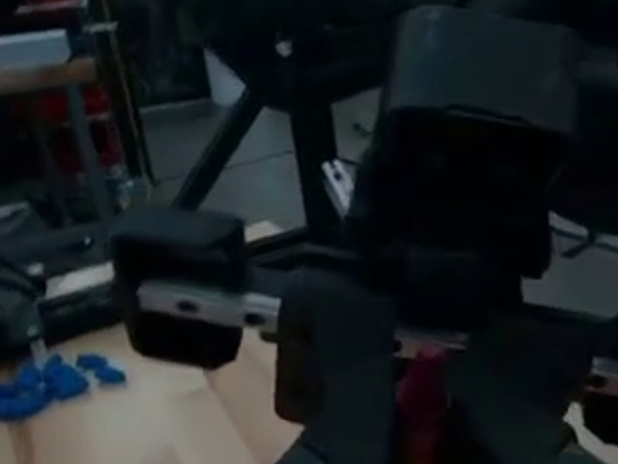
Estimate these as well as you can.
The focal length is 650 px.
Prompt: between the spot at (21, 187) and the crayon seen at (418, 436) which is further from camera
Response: spot at (21, 187)

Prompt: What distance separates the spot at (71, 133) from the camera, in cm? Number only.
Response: 318.4

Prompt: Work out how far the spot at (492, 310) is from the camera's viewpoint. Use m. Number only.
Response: 0.180

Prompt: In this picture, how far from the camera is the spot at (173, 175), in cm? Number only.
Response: 445.3

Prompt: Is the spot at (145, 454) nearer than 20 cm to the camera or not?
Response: no

